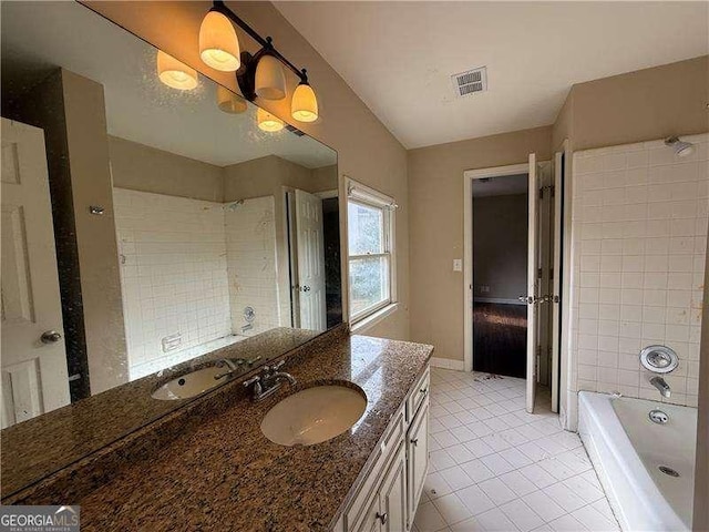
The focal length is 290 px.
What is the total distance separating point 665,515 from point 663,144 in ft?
6.41

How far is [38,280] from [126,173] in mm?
343

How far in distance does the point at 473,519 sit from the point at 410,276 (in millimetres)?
2179

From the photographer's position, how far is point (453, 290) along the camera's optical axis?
10.2ft

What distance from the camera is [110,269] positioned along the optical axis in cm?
76

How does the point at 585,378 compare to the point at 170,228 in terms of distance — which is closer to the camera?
the point at 170,228

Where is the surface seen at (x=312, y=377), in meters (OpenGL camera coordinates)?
(-0.18, -0.48, -1.25)

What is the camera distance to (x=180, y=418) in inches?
33.8

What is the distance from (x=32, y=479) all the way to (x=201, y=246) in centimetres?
68

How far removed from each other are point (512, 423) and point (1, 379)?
269cm

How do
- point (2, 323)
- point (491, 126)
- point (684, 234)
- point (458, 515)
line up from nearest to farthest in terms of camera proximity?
1. point (2, 323)
2. point (458, 515)
3. point (684, 234)
4. point (491, 126)

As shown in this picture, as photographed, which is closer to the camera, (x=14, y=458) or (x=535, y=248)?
(x=14, y=458)

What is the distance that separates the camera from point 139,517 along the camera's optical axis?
60cm

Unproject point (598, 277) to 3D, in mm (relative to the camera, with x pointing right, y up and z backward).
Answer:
(1668, -79, -1978)

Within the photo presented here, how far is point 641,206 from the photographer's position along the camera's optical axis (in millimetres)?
1847

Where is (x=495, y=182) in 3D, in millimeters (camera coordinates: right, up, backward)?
(2378, 1408, -4875)

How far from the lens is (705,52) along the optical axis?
167 centimetres

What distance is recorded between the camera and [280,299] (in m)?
1.39

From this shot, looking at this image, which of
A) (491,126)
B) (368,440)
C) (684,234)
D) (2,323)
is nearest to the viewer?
(2,323)

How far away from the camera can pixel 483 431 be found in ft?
6.97

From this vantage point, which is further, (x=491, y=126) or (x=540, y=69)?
(x=491, y=126)

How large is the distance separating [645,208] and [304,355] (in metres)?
2.28

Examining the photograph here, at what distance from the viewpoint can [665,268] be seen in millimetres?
1818
